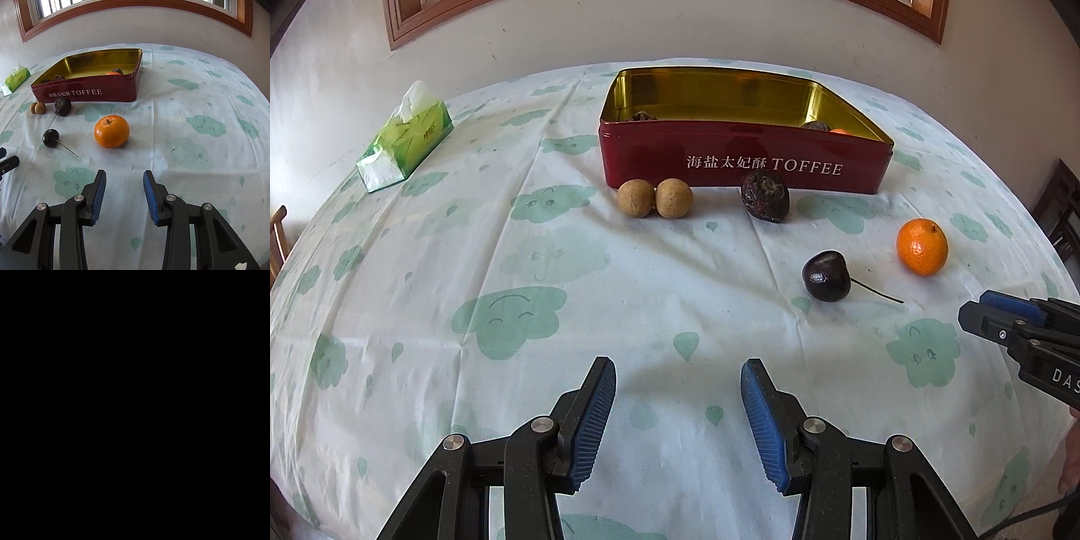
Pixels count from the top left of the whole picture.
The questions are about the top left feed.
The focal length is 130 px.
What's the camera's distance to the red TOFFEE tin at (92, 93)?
20.5 centimeters
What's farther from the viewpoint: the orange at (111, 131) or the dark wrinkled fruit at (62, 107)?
The dark wrinkled fruit
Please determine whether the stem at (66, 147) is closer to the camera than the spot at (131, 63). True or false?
True
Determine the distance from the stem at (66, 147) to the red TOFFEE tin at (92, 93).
10.5 centimeters
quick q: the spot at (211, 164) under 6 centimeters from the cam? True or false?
False
